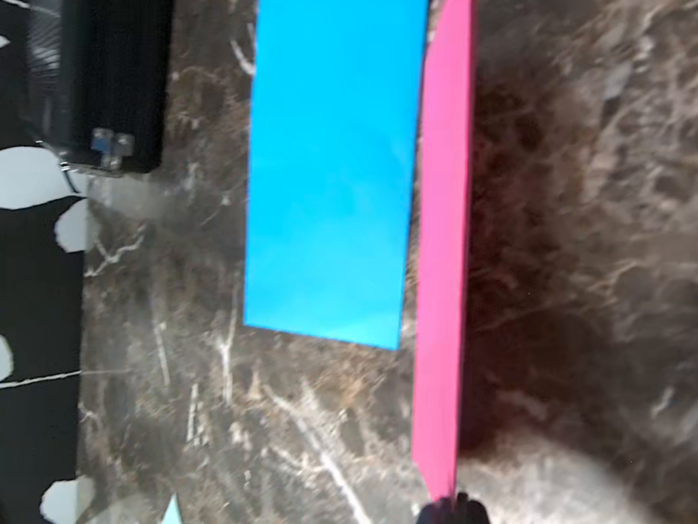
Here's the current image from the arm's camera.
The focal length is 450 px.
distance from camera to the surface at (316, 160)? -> 16.1 centimetres, roughly.
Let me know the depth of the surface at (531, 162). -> Around 11.0 centimetres.
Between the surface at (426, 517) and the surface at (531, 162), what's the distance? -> About 8.2 centimetres.
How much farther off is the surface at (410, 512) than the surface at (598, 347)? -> 5.3 centimetres farther.
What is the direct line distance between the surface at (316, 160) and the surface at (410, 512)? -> I'd say 11.6 centimetres.
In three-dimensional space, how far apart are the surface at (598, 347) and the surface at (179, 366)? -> Just about 30.7 centimetres.
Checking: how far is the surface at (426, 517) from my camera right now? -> Close to 8.4 centimetres.
